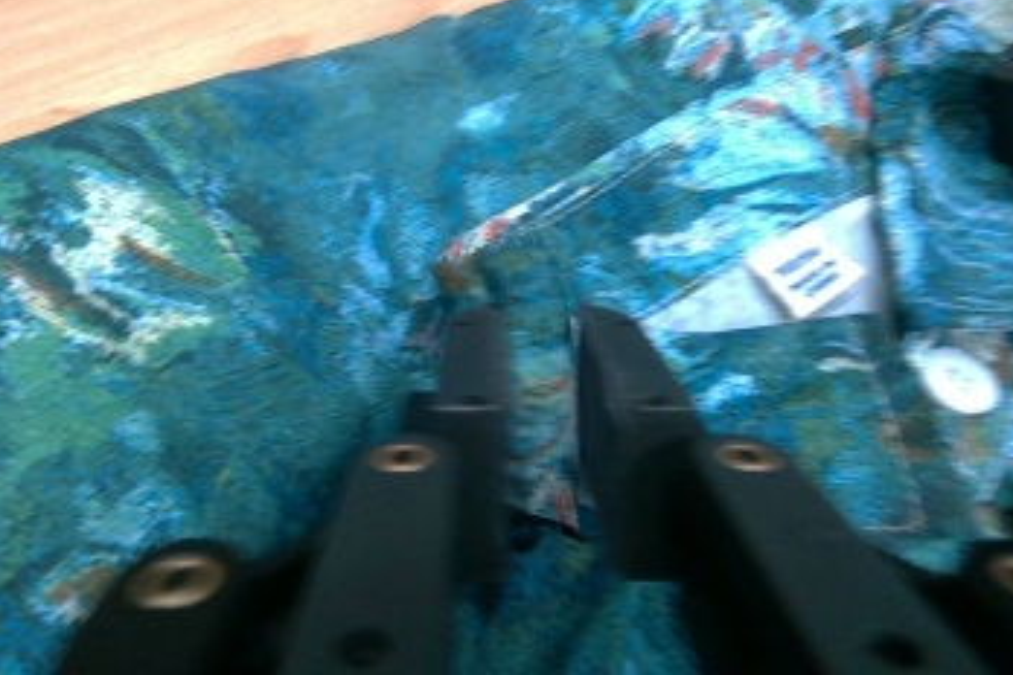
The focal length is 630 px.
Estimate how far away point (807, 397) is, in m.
0.095
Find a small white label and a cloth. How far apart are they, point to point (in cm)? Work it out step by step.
Small white label: at (807, 272), depth ~ 12.1 cm
Cloth: at (167, 289), depth ~ 9.0 cm
Offset in the image plane ~ 10.8 cm
Depth offset = 12.1 - 9.0 = 3.1 cm
Total distance = sqrt(offset in the image plane**2 + depth offset**2) = sqrt(10.8**2 + 3.1**2) = 11.2 cm
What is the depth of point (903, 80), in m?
0.143
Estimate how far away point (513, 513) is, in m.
0.090
